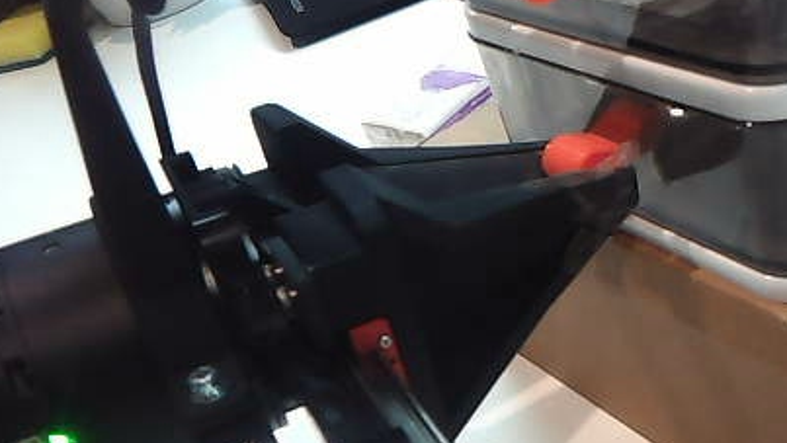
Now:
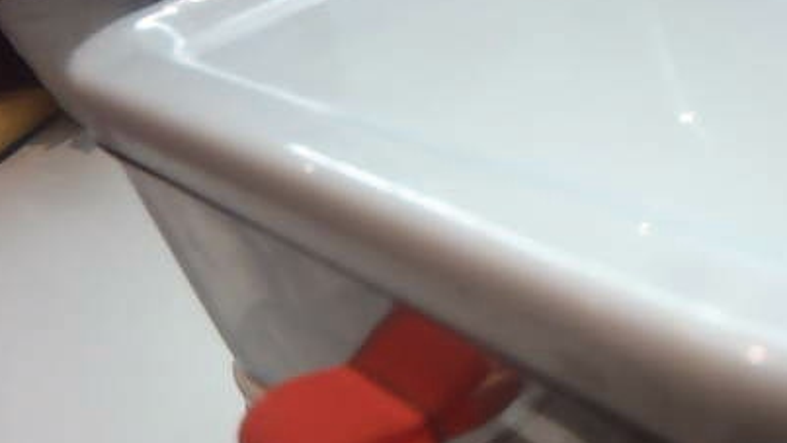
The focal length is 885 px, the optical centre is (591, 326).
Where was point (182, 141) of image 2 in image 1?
out of view
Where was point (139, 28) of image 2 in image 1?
out of view
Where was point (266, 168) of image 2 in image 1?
out of view
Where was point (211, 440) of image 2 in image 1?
hidden
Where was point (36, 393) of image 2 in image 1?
hidden
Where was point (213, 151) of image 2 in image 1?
out of view
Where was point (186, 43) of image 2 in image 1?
out of view
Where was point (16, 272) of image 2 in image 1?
hidden
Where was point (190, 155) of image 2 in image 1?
out of view
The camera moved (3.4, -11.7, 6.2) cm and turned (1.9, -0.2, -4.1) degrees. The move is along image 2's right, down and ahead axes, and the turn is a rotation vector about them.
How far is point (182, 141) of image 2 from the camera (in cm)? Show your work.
Same point in image 1: out of view, so can't triangulate
Depth ≈ 9.7 cm
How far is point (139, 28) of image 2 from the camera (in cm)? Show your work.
Same point in image 1: out of view, so can't triangulate
Depth ≈ 11.8 cm
